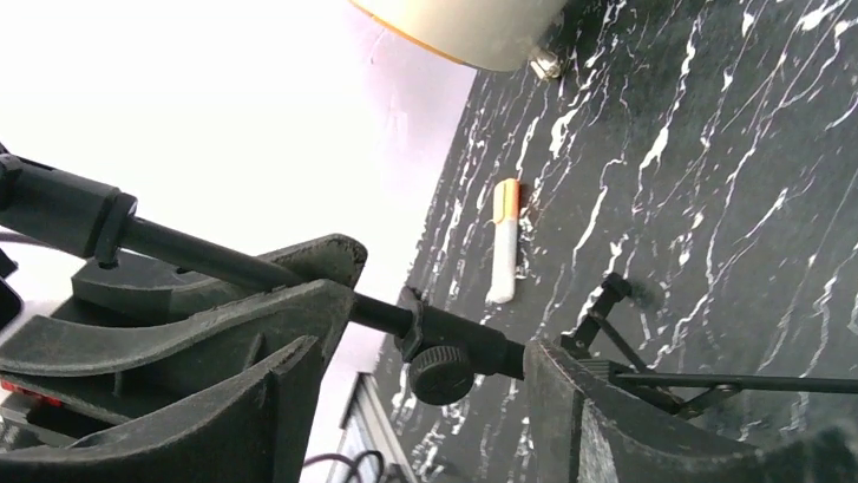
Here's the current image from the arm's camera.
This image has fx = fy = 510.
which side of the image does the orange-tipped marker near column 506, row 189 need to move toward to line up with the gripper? left
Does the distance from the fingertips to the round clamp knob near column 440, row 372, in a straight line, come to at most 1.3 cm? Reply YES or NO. NO.
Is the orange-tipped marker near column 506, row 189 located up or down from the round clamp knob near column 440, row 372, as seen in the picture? up
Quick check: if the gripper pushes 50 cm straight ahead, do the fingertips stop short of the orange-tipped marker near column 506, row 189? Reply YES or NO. NO.
